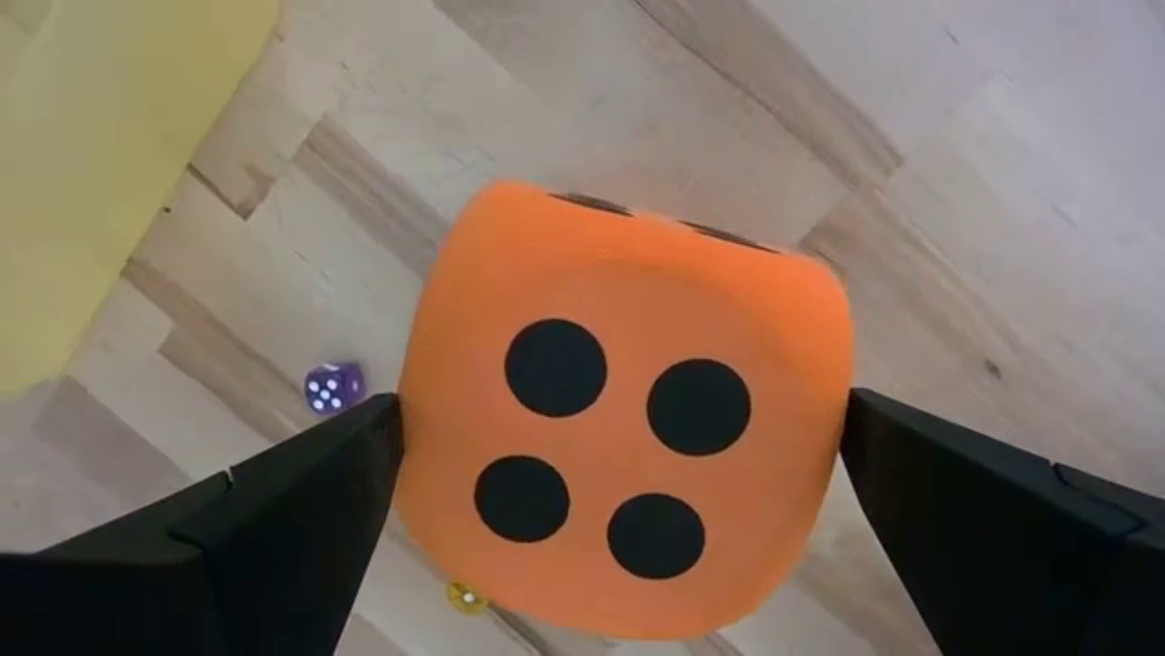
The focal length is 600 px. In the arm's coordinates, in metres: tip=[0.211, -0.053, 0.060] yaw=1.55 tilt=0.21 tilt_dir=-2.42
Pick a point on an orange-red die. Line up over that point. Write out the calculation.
Orange-red die: pixel (628, 363)
Going straight down, the gripper lands at: (632, 429)
Error right in the image: about 0.000 m
Error up in the image: about 0.014 m
Image right, in the arm's axes = (cos(yaw), sin(yaw)) = (cos(1.55), sin(1.55)) = (0.021, 1.000)
Image up, in the arm's axes = (-sin(yaw), cos(yaw)) = (-1.000, 0.021)
Move = error right * image right + error up * image up = 0.000 * (0.021, 1.000) + 0.014 * (-1.000, 0.021) = (-0.014, 0.000) m
Goal = tip + move = (0.211, -0.053) + (-0.014, 0.000) = (0.197, -0.053) m
Distance to move = sqrt((-0.014)^2 + 0.000^2) = 0.014 m
Lined up to begin with (within 0.02 m)? 0.014 < 0.02, so yes
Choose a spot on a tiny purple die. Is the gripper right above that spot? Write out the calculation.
Tiny purple die: pixel (334, 381)
Going straight down, the gripper lands at: (632, 429)
Error right in the image: about -0.094 m
Error up in the image: about -0.013 m, after correcting for the viewing angle (in raw pixels, the point is above the landing spot)
Image right, in the arm's axes = (cos(yaw), sin(yaw)) = (cos(1.55), sin(1.55)) = (0.021, 1.000)
Image up, in the arm's axes = (-sin(yaw), cos(yaw)) = (-1.000, 0.021)
Move = error right * image right + error up * image up = -0.094 * (0.021, 1.000) + (-0.013) * (-1.000, 0.021) = (0.011, -0.094) m
Goal = tip + move = (0.211, -0.053) + (0.011, -0.094) = (0.222, -0.147) m
Distance to move = sqrt(0.011^2 + (-0.094)^2) = 0.095 m
Lined up (within 0.02 m)? 0.095 >= 0.02, so no
